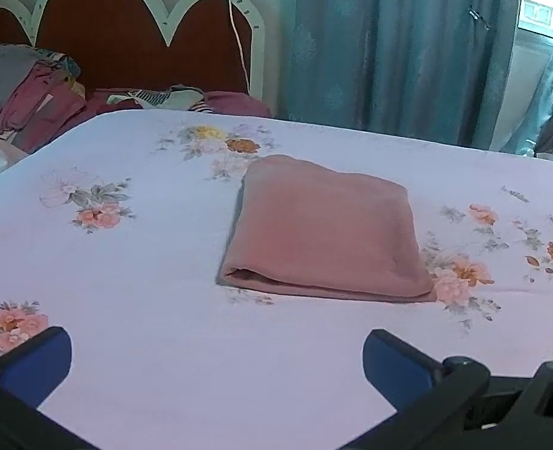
Query: Compute the depth of the point at column 211, row 119 in camera coordinates. Report lengths in m.
Result: 0.897 meters.
Query: What's the distance to the pink cloth @ column 325, row 232 from the camera position? Report lengths in m.
Result: 0.535 meters.
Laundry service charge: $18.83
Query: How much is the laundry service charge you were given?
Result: $18.83
Query: Order the point at column 321, row 297 and the red headboard @ column 134, row 28 by distance to the camera: which is closest?
Result: The point at column 321, row 297.
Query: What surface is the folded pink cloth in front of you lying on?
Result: A bed with a floral sheet
Query: depth of the floral bed sheet @ column 139, row 299
Report lengths in m.
Result: 0.433 meters.
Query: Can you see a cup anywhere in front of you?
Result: No, there is no cup in view.
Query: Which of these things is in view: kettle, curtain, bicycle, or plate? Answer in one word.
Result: Curtain
